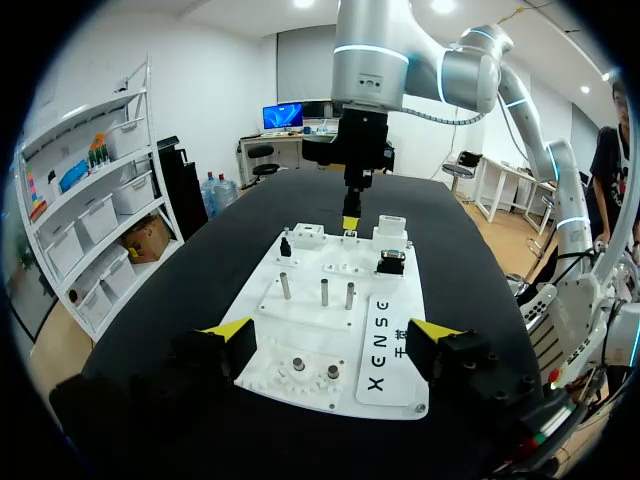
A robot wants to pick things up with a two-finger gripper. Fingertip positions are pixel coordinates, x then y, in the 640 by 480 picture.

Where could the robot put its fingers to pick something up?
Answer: [[268, 262], [303, 251]]

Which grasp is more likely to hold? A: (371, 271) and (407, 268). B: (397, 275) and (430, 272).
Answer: A

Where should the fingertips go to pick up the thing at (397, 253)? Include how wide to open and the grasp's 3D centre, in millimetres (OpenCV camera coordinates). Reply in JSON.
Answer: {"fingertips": [[370, 268], [409, 270]], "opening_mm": 60, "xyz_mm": [88, 37, 299]}

